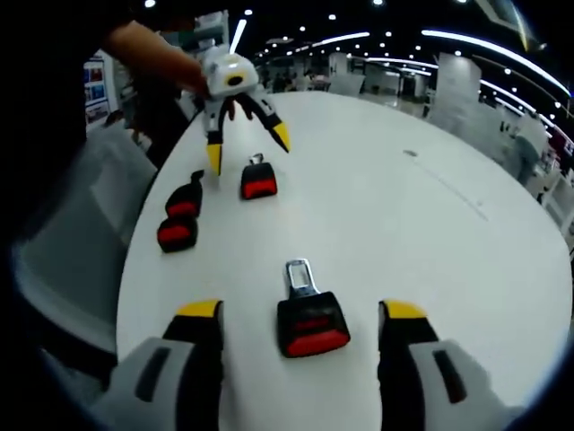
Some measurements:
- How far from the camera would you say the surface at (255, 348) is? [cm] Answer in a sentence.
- From where the picture was taken, the surface at (255, 348) is about 12.4 cm away.
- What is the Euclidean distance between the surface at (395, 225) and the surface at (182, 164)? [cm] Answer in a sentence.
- The surface at (182, 164) lies at a distance from the surface at (395, 225) of about 46.2 cm.
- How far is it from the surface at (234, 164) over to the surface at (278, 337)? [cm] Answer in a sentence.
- The surface at (234, 164) and the surface at (278, 337) are 32.4 cm apart.
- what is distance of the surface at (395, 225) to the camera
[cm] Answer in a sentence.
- From the viewpoint of this photo, the surface at (395, 225) is 21.8 cm away.
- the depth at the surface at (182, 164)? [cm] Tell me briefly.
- The surface at (182, 164) sits 39.4 cm from the camera.
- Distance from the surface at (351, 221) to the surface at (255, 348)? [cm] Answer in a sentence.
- The vector from the surface at (255, 348) to the surface at (351, 221) has a length of 17.7 cm.
